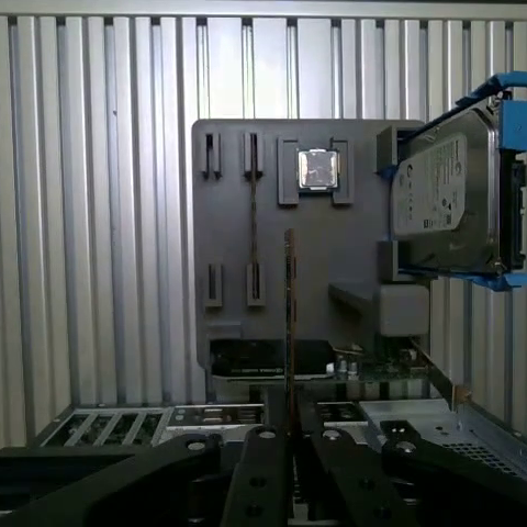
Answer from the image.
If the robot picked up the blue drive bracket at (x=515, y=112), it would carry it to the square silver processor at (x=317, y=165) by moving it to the left in the frame.
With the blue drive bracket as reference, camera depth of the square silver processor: farther.
